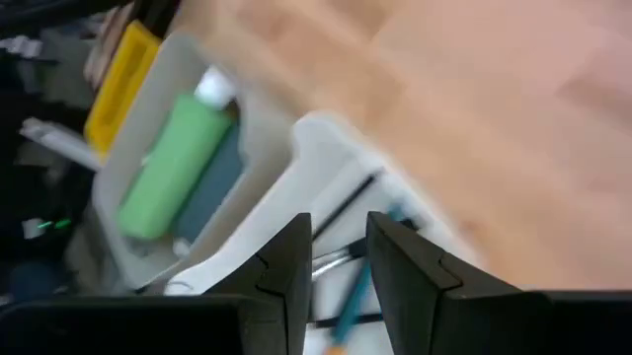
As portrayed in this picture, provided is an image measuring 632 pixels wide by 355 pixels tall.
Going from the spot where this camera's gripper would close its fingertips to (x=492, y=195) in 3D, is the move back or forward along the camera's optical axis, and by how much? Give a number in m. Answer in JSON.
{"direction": "forward", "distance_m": 0.092}

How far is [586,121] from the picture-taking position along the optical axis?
0.178 m

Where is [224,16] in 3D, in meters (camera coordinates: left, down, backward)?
(0.100, -0.183, -0.362)

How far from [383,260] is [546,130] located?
0.162 metres

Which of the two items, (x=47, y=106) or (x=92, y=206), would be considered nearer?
(x=47, y=106)

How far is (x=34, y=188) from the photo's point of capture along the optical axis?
51.3cm

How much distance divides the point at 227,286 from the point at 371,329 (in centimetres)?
20.4

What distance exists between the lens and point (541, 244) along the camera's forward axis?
18.5 cm

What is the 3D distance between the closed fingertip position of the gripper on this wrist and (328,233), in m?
0.150

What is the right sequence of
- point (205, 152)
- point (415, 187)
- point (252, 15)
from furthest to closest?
point (252, 15) → point (205, 152) → point (415, 187)

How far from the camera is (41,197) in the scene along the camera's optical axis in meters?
0.523

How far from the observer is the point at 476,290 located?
0.191ft

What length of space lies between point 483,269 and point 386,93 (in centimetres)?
14.0

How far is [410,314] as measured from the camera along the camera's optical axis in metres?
0.073

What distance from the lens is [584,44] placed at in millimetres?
181

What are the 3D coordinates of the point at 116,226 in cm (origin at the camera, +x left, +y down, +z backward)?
(18.8, 4.6, -30.5)

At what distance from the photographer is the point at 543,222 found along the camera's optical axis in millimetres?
185

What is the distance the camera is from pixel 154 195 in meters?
0.271

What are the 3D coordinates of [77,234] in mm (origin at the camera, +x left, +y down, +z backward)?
(396, 95, -536)

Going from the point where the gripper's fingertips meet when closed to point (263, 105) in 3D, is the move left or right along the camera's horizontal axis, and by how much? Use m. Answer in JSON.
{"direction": "left", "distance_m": 0.046}

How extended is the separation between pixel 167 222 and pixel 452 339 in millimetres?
281

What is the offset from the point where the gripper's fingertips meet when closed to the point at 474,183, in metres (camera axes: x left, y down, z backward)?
(-0.094, -0.015, -0.099)

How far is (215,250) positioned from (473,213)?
0.203 m

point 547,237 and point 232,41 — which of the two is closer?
point 547,237

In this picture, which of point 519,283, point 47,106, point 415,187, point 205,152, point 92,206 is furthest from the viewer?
point 92,206

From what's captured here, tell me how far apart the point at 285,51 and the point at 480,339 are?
300 millimetres

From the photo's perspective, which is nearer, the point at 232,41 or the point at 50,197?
the point at 232,41
